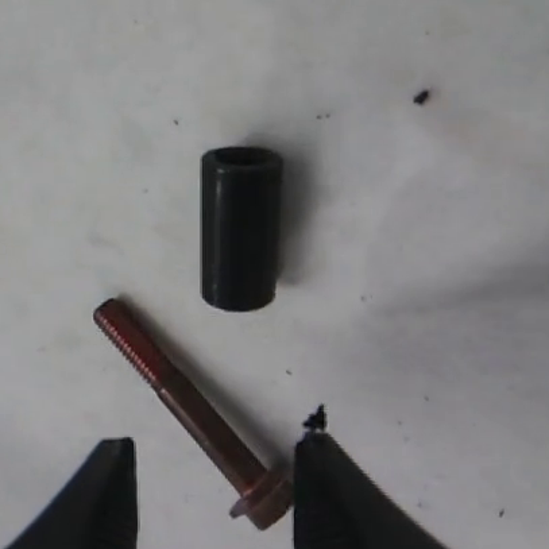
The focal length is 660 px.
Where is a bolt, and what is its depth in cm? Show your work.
Pixel: (263, 488)
Edge pixels: (95, 321), (280, 518)
Span in pixels = √((280 - 95)² + (518 - 321)²) = 270 px
Physical span ≈ 7.6 cm
Distance = focal length × physical span / span in pixels = 660 × 7.6 / 270 = 18.6 cm
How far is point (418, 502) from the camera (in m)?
0.164
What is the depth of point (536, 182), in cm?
12.5
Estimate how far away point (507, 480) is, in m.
0.150
